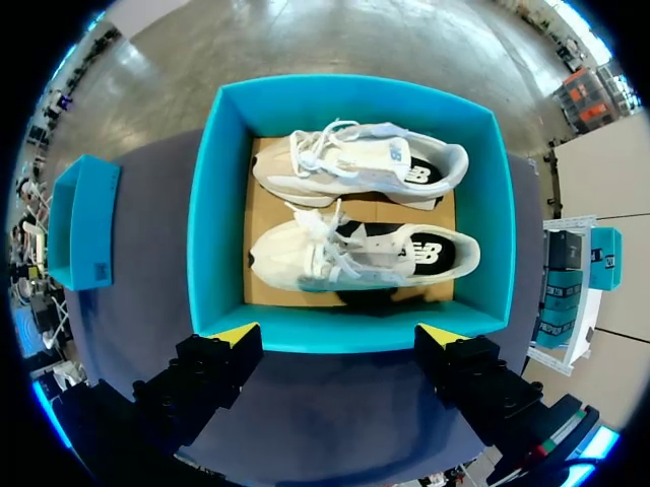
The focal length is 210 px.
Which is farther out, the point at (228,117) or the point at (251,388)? The point at (251,388).
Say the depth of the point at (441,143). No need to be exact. 233 millimeters.
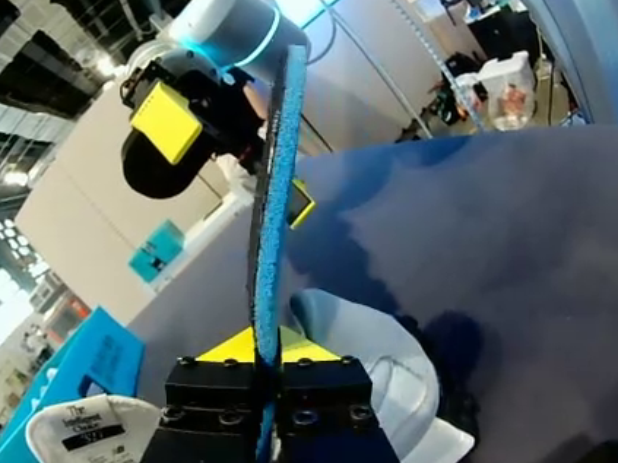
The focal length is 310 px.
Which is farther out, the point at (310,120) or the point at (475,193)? The point at (310,120).
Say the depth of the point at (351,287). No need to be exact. 315 millimeters.
